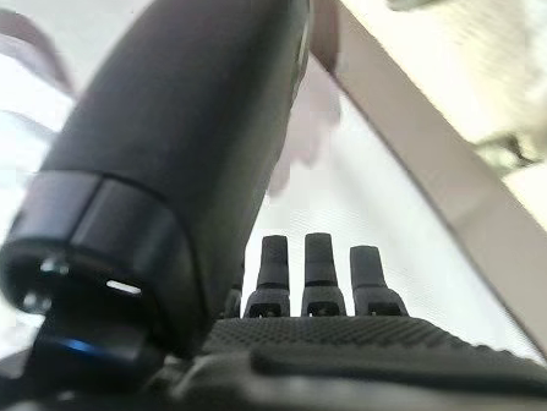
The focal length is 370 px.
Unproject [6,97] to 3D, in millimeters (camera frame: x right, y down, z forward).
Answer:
(-201, -81, 277)

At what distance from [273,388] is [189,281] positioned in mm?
21

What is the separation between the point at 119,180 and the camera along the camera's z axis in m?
0.053

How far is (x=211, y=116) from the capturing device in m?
0.062

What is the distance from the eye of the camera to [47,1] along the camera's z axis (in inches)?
14.32

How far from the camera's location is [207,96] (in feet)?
0.207

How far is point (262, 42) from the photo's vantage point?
2.96 inches

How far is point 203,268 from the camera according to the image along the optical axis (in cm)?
6.0

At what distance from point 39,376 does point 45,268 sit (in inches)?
0.61

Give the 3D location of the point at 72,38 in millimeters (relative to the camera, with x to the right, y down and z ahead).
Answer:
(-190, -158, 355)

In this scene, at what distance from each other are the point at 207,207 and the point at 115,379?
2.9 cm

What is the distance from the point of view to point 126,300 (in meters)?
0.053

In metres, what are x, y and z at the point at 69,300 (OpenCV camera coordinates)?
(-0.031, 0.014, 0.054)

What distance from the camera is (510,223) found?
0.384 m

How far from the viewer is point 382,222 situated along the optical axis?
0.338 meters

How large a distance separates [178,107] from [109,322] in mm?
35

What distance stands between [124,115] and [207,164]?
1.5 cm
